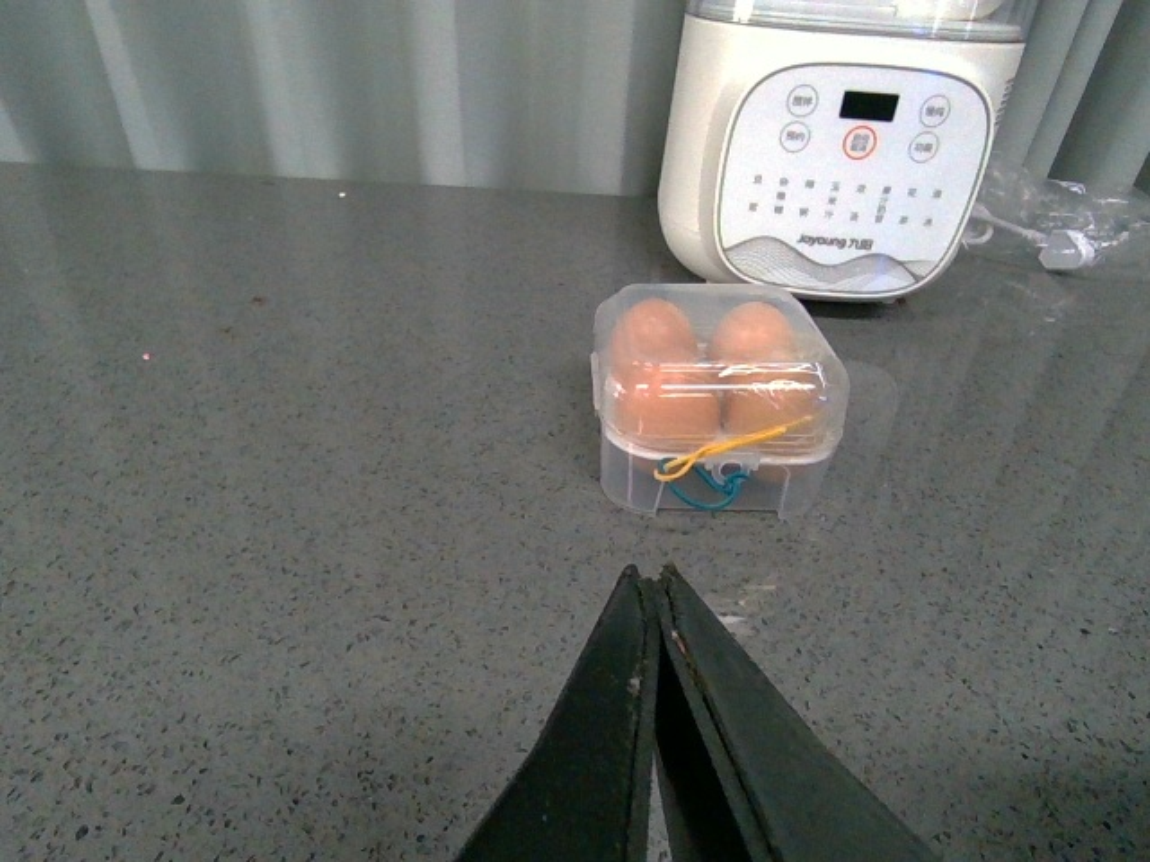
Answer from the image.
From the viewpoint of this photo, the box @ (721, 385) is 28.3 centimetres away.
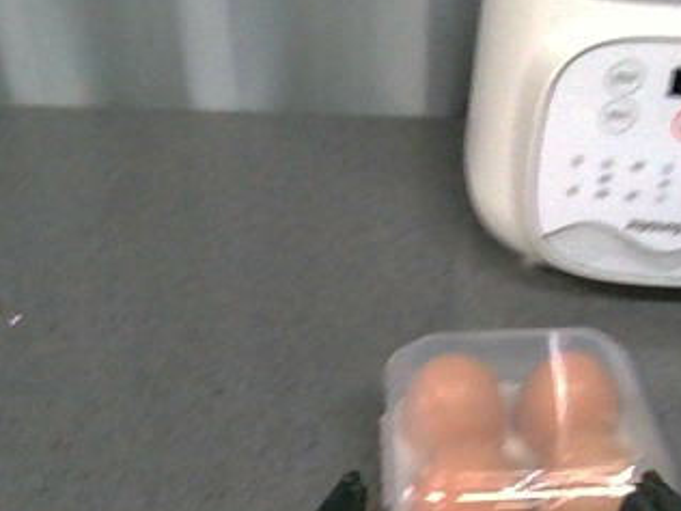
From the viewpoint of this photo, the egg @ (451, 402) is 32.6 centimetres away.
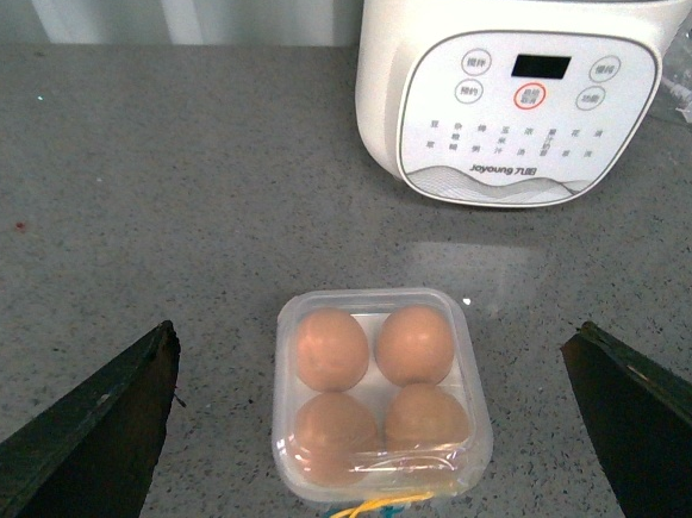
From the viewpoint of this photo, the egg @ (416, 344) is 24.0 centimetres away.
